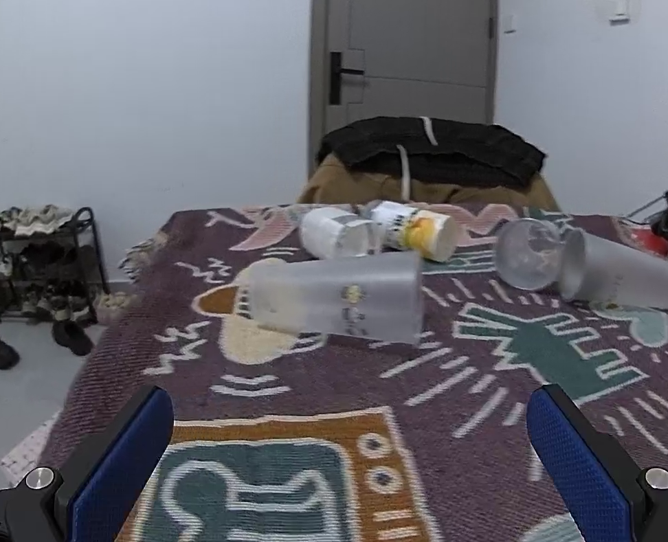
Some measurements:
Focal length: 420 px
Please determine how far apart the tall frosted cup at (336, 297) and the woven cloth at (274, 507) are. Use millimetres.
184 millimetres

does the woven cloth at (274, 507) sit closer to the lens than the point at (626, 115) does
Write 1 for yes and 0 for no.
1

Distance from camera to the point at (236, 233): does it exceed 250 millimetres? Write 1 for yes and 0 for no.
1

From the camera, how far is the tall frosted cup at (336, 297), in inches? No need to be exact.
14 inches

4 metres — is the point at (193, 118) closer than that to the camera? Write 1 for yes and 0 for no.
1

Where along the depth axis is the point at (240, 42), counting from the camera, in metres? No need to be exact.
1.60 metres

